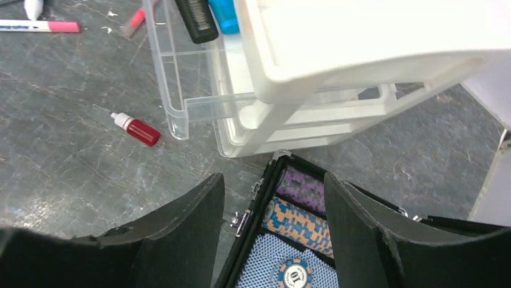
### From the camera's view, which side of the red bottle near x=132, y=125 should you push, right or left, to slide it toward the blue-capped marker near x=225, y=11?
1: right
2: left
2

### If this photo were rotated 180 degrees, would the red bottle near x=132, y=125 end up to the left or right of the pink marker near x=20, y=23?
1: left
2: right
1

### Suppose the camera were aimed squarely at the pink marker near x=20, y=23. Which way, right or left, should it pan to center the blue-capped marker near x=225, y=11?
1: right
2: left
1

### From the viewpoint of someone looking back toward the camera, is the white compartment organizer near x=339, y=57 on their right or left?
1: left
2: right
1

